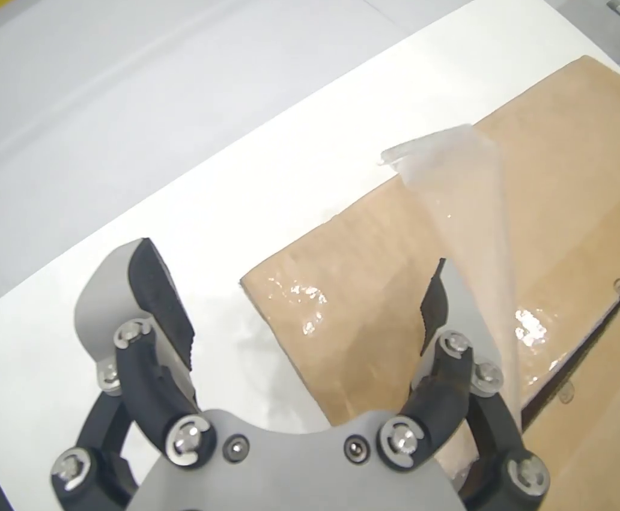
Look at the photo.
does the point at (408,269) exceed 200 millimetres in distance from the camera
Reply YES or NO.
NO
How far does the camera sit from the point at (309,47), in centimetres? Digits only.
118
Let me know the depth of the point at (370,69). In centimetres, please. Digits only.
38
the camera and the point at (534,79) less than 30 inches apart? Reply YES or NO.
YES
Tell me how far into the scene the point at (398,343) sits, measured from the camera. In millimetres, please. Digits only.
138
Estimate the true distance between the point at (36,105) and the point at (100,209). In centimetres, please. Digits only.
57
